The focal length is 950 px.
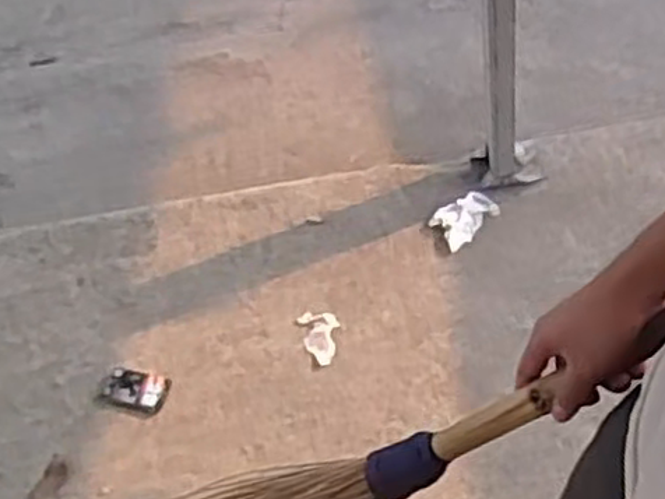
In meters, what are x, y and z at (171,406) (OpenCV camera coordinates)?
(-0.252, 0.249, 1.570)

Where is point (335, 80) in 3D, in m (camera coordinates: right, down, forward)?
(0.009, -0.340, 1.911)

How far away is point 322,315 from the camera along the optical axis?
1.61 metres

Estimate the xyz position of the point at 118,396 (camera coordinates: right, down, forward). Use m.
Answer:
(-0.338, 0.234, 1.591)

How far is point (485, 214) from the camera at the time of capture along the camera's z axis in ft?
5.40

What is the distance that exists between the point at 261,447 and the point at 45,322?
44.6 centimetres

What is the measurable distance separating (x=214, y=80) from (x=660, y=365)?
1490 mm

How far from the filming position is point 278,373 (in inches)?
62.04

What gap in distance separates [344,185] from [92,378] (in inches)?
21.00

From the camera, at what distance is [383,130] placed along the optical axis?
72.27 inches

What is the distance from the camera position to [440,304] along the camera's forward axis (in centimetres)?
159.7

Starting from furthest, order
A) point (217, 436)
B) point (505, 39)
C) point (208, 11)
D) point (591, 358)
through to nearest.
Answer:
point (208, 11) > point (217, 436) > point (505, 39) > point (591, 358)

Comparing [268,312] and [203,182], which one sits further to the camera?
[203,182]

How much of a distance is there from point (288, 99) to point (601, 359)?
4.343 feet

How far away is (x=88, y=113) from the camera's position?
6.345 ft

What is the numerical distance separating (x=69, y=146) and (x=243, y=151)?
32.7 centimetres

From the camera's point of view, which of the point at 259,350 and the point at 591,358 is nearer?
the point at 591,358

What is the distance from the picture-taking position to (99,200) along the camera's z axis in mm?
1806

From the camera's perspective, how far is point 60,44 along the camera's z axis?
204.9 centimetres

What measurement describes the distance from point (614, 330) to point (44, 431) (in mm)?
1161

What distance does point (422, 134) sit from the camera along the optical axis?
1.82 metres

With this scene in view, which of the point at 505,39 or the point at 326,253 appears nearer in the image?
the point at 505,39

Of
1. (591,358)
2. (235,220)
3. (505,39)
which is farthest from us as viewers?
(235,220)
